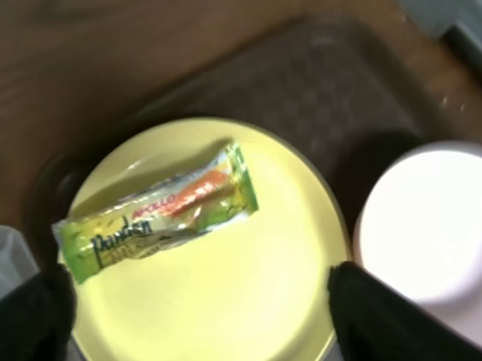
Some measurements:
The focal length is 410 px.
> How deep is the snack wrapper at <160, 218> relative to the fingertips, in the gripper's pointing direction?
15.7cm
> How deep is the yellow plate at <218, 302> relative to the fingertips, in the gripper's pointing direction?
12.8cm
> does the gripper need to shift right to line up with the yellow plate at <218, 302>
yes
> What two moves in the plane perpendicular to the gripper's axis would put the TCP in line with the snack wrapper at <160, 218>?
left: 2.5cm, then down: 9.9cm
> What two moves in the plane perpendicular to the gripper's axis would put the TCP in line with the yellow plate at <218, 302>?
right: 1.4cm, then down: 14.7cm
